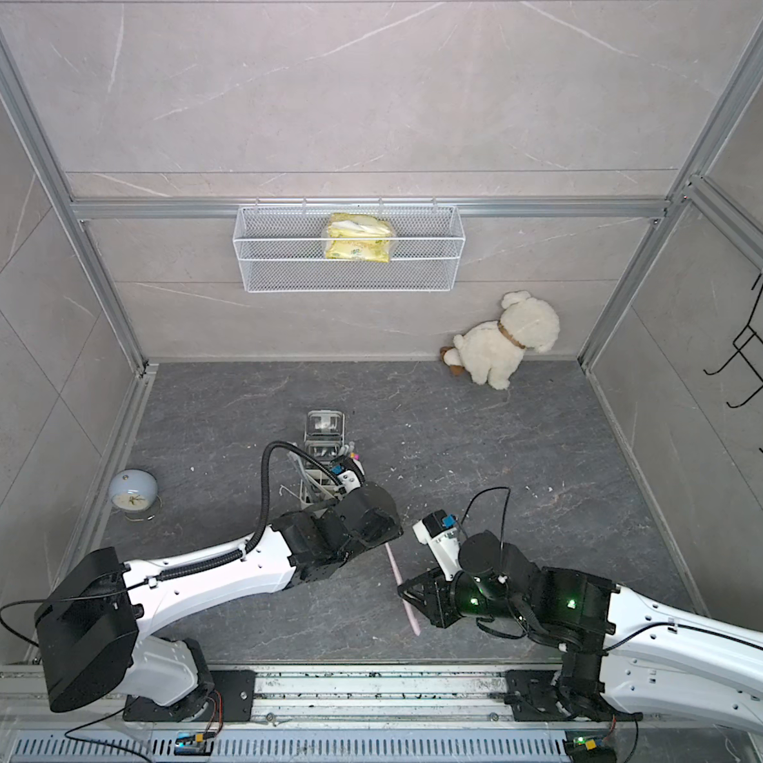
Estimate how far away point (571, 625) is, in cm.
51.9
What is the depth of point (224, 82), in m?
0.783
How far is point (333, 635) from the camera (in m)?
0.813
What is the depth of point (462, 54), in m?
0.751
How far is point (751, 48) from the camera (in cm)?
74.3
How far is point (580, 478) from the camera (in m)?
1.017
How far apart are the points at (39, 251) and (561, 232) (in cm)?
104.0
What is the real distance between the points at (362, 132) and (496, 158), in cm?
25.6
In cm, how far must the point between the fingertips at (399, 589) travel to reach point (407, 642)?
14.9
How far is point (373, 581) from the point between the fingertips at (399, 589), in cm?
15.6
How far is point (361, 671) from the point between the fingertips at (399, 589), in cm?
18.0
